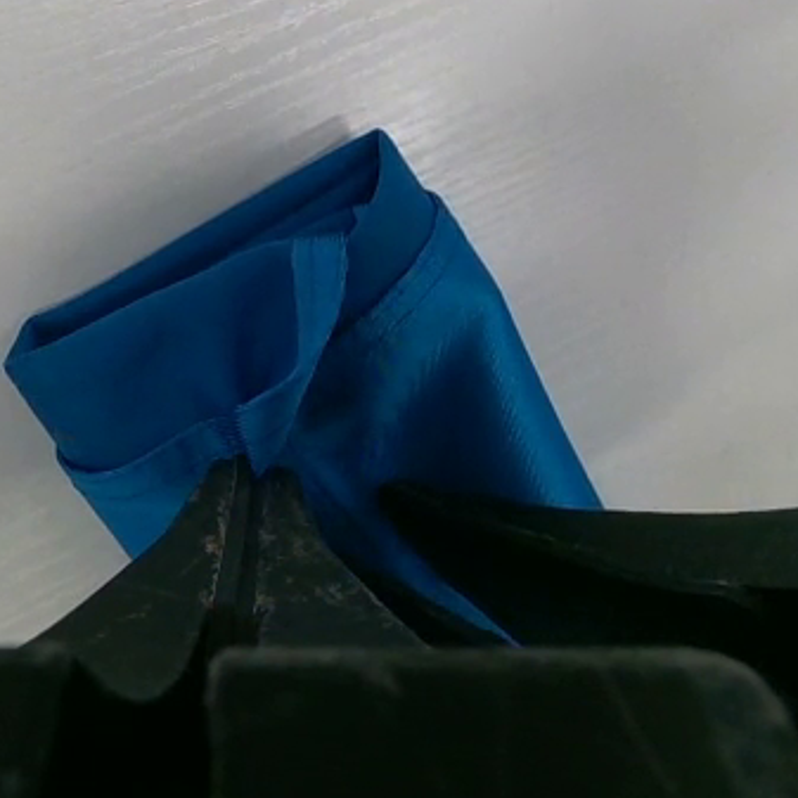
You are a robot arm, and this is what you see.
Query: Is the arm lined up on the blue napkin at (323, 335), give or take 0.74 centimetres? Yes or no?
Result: no
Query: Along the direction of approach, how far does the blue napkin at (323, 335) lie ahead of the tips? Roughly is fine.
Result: around 2 centimetres
